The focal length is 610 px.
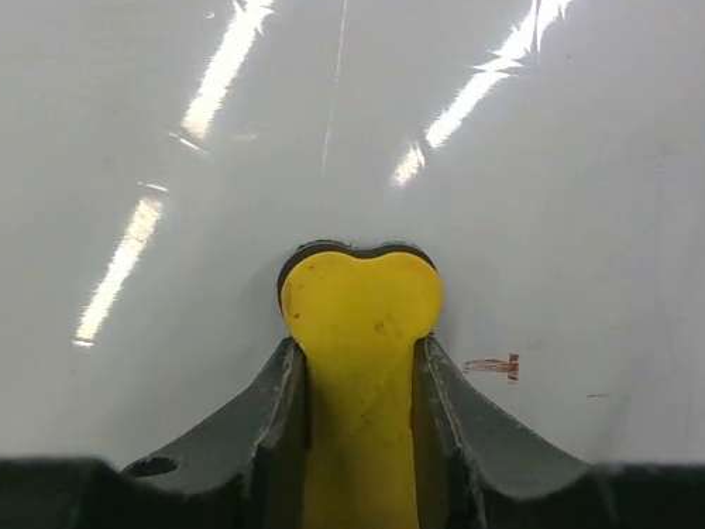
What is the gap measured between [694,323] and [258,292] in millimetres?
123

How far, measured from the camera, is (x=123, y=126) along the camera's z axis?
0.465 feet

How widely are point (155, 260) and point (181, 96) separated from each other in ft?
0.126

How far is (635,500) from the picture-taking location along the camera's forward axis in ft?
0.108

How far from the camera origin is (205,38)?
0.470 feet

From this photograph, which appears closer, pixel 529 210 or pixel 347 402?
pixel 347 402

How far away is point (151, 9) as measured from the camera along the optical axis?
0.463 feet

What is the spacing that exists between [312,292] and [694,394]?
0.390 ft

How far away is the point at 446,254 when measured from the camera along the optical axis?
156 millimetres

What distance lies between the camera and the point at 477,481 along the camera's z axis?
0.064 m

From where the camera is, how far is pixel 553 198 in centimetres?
16.0

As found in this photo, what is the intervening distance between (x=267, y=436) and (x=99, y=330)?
7.6 centimetres

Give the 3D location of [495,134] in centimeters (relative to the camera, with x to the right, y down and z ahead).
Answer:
(3.7, -3.3, 15.6)

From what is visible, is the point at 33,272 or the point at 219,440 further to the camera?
the point at 33,272

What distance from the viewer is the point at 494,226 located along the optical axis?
0.518 ft

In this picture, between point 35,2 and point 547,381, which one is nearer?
point 35,2

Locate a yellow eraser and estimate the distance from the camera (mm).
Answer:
(360,350), 135 mm

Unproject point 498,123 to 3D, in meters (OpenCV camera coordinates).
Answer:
(0.038, -0.036, 0.156)
